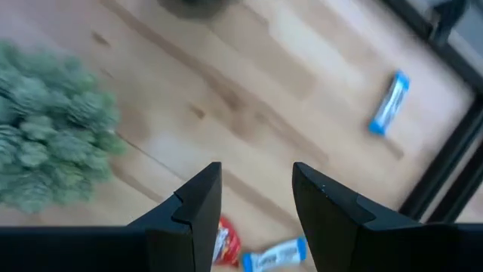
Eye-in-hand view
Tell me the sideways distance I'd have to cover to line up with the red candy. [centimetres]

It comes to 2.7 cm to the left.

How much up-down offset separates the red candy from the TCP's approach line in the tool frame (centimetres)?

About 18.5 cm down.

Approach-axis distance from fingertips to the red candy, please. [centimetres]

14.7 cm ahead.

